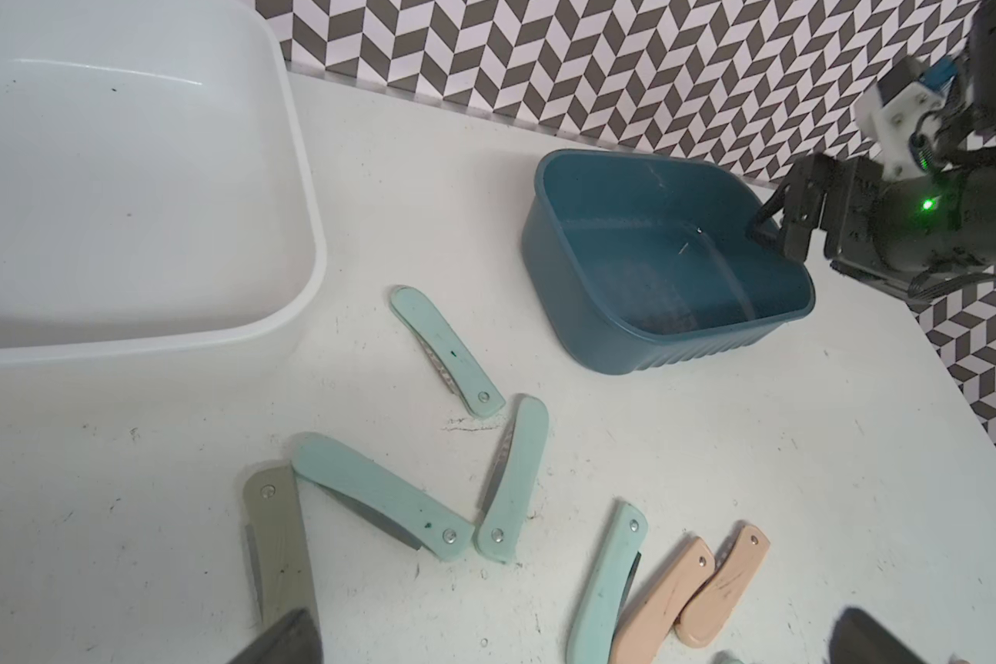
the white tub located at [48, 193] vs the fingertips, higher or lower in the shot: higher
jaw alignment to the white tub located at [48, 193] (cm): 27 to the left and 3 up
